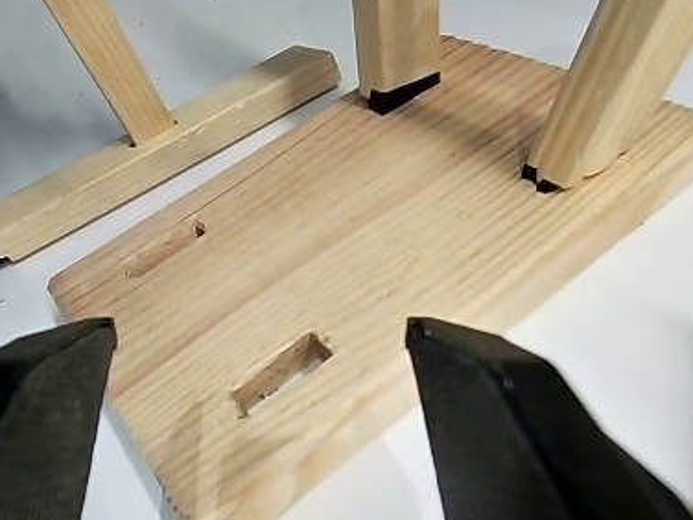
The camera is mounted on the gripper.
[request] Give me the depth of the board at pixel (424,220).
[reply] ~21 centimetres
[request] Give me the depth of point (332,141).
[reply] ~26 centimetres
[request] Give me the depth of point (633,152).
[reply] ~22 centimetres
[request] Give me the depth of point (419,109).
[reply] ~26 centimetres
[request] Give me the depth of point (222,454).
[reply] ~16 centimetres
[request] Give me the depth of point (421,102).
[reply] ~27 centimetres
